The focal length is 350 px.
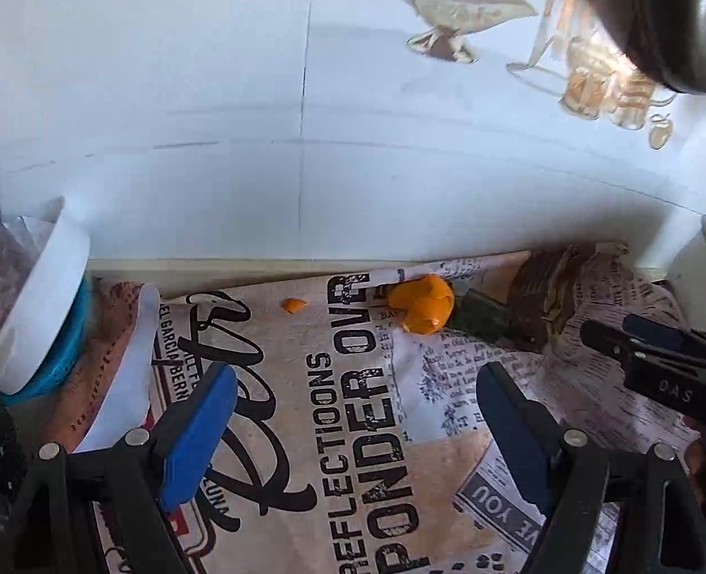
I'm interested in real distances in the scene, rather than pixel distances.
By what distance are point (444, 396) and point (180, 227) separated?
0.285m

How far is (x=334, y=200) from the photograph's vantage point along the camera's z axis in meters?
0.285

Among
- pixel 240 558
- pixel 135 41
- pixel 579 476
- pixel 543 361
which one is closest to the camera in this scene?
pixel 579 476

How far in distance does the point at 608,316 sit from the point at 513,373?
0.430 feet

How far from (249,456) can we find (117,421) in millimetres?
116

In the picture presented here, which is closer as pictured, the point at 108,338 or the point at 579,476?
the point at 579,476

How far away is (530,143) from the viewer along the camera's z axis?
253 mm

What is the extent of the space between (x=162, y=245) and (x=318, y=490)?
259 mm

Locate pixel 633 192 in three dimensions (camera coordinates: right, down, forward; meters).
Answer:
(0.327, -0.107, 0.295)

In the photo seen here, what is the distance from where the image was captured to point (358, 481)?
0.239 meters

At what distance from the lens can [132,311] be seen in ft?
0.791

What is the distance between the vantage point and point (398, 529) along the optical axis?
215 mm

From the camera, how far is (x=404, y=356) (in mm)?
321

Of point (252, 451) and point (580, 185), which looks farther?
point (580, 185)

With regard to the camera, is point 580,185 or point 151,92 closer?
point 151,92

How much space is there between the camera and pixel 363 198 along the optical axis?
11.26 inches

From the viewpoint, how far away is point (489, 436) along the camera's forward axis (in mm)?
271

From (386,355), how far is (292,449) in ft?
0.401

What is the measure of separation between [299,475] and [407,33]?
328mm

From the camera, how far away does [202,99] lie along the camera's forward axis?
0.669 feet

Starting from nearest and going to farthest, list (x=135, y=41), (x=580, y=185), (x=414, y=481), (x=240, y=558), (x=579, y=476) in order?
(x=579, y=476) → (x=135, y=41) → (x=240, y=558) → (x=414, y=481) → (x=580, y=185)

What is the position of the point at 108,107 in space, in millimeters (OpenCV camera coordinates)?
(-187, -135, 189)

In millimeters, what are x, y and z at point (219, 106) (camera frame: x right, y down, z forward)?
(-96, -128, 210)
